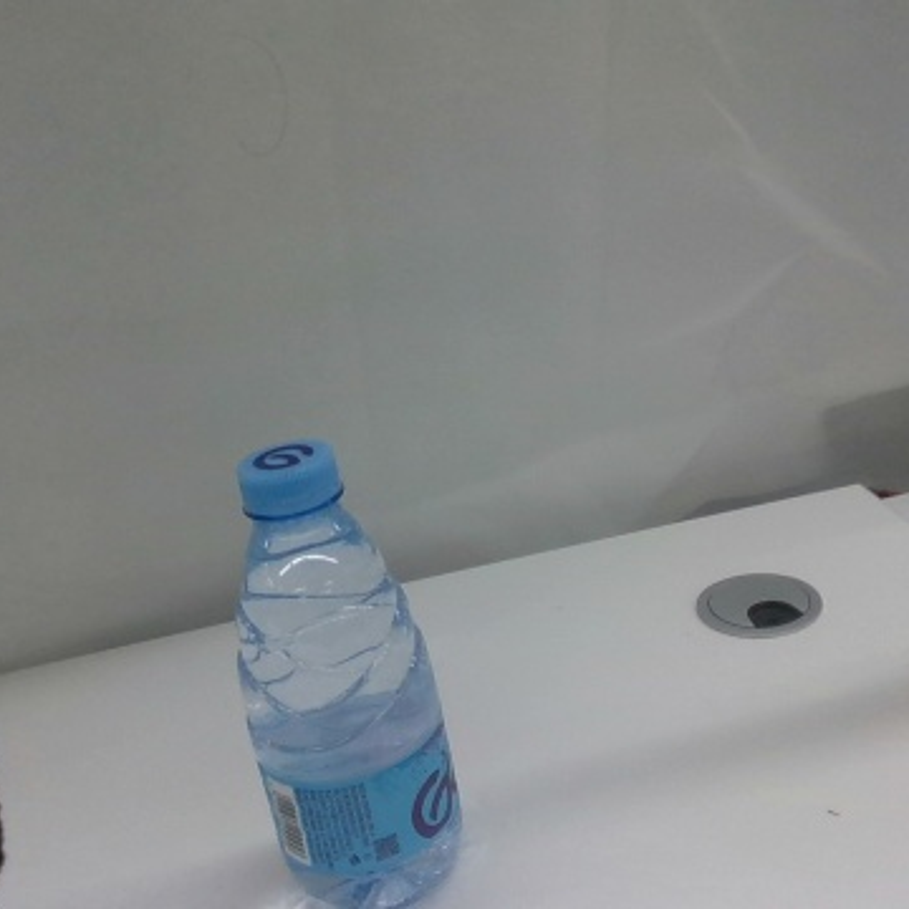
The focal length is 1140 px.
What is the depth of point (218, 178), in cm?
56.1
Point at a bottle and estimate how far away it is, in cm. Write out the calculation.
Location: (337, 677)
Opposite edges: (247, 694), (427, 657)
Size in pixels = √((427 - 247)² + (694 - 657)²) = 184 px
Actual size ≈ 6.2 cm
Distance = focal length × actual size / size in pixels = 1140 × 6.2 / 184 = 38.4 cm
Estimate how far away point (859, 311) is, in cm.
67.9
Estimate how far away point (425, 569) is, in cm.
67.2
